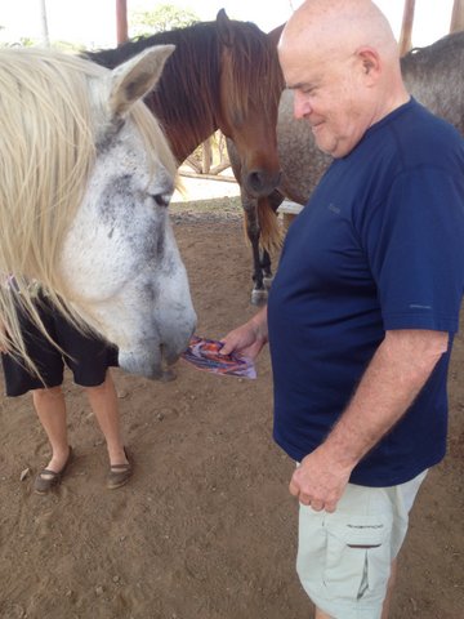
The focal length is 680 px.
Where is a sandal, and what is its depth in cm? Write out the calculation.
Position in the image: (50, 477)
Opposite edges: (35, 491), (71, 457)
Size in the image = √((71 - 35)² + (491 - 457)²) = 50 px
Actual size ≈ 20.0 cm
Depth = focal length × actual size / size in the image = 680 × 20.0 / 50 = 272.0 cm
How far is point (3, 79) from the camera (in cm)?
176.0
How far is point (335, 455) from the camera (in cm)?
167.7
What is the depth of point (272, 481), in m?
2.77
